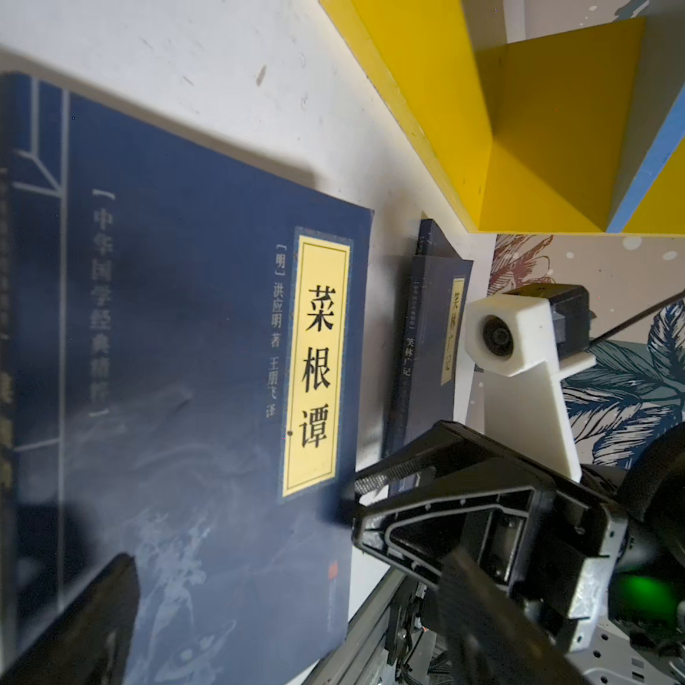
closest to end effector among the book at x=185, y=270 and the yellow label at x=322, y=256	The book.
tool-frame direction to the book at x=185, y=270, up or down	Up.
